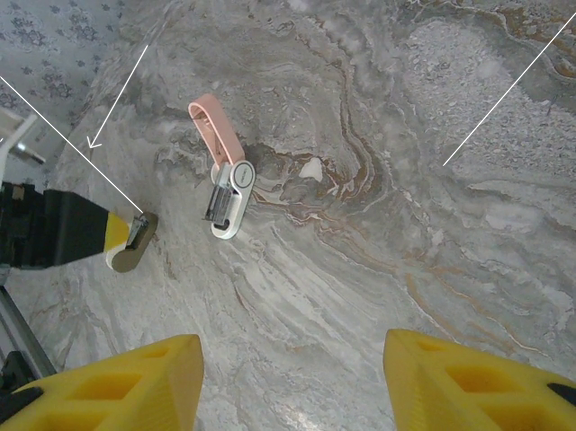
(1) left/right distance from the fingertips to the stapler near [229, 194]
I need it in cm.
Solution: Left by 4.9 centimeters
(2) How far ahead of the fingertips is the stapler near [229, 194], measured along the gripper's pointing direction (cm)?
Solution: 20.1 centimeters
